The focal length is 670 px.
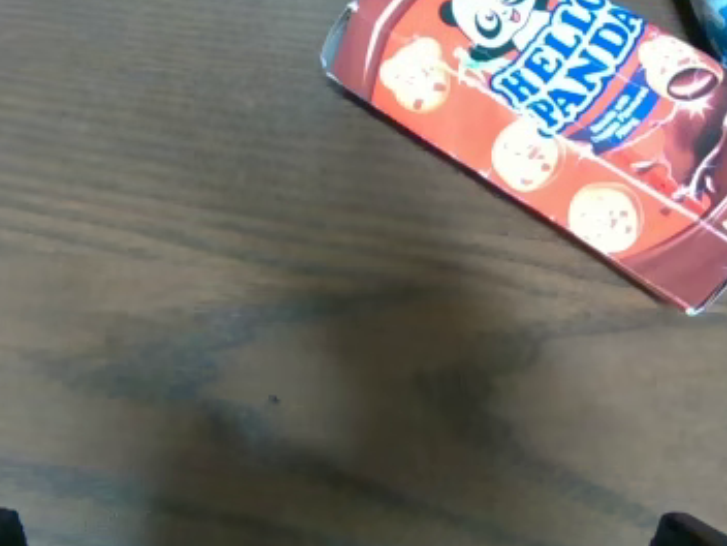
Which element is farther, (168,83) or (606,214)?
(168,83)

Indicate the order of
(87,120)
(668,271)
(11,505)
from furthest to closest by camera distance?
(87,120) → (668,271) → (11,505)

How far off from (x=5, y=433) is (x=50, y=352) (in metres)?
0.03

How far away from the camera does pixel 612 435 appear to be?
204mm

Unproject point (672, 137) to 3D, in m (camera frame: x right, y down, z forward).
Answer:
(0.090, -0.039, 0.202)

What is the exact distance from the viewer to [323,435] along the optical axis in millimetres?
197

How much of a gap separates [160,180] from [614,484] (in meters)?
0.17

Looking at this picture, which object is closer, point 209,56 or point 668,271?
point 668,271

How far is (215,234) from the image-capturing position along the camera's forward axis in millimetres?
220

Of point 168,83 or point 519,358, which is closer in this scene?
point 519,358

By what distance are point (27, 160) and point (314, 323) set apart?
11.4cm

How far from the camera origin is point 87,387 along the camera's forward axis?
0.20m

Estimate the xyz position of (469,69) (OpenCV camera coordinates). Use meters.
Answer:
(0.032, -0.062, 0.209)

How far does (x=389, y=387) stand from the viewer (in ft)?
0.67

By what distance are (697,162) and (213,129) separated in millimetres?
155

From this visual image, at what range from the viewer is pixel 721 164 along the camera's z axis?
0.655 ft

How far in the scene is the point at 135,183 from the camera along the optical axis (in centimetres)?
22.6

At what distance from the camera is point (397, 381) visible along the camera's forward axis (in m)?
0.20

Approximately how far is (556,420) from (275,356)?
0.09 metres

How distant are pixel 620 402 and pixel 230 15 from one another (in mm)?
196

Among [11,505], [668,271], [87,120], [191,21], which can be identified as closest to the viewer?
[11,505]

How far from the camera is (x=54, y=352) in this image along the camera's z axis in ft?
0.66

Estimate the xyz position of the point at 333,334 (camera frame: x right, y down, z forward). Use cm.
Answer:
(-1.0, 1.9, 21.0)
